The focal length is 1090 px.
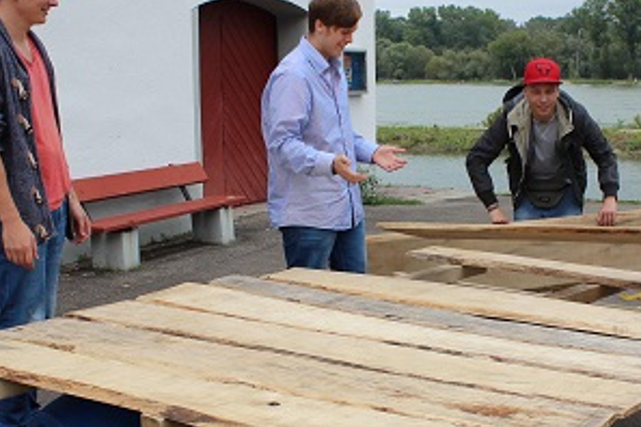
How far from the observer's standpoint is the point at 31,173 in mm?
4274

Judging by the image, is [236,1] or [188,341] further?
[236,1]

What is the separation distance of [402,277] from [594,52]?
5479 centimetres

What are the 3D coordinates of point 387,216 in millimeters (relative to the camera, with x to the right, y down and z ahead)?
(783, 38, 12757)

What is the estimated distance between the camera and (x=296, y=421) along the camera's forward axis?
2.92 meters

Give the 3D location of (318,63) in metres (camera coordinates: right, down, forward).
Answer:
(-0.01, -0.69, 5.12)

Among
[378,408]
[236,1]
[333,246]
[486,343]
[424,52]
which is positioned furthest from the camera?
[424,52]

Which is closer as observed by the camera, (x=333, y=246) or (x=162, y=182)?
(x=333, y=246)

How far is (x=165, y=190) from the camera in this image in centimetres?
1059

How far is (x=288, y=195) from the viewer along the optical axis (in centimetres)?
517

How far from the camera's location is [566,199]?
6188 mm

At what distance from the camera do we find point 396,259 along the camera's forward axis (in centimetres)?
606

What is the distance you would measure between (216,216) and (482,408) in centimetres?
768

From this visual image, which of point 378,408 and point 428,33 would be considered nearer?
point 378,408

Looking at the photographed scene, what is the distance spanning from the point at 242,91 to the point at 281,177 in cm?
760

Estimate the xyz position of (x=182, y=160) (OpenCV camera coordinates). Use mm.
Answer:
(-1333, -507, 10872)

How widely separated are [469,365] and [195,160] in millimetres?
7868

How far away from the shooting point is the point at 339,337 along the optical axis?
3891mm

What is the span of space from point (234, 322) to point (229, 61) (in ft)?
27.8

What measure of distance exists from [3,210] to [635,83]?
5201cm

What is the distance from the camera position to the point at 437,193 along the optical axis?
1543 centimetres

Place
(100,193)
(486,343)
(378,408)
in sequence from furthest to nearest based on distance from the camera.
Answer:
(100,193) → (486,343) → (378,408)

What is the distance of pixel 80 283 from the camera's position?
8.63 m
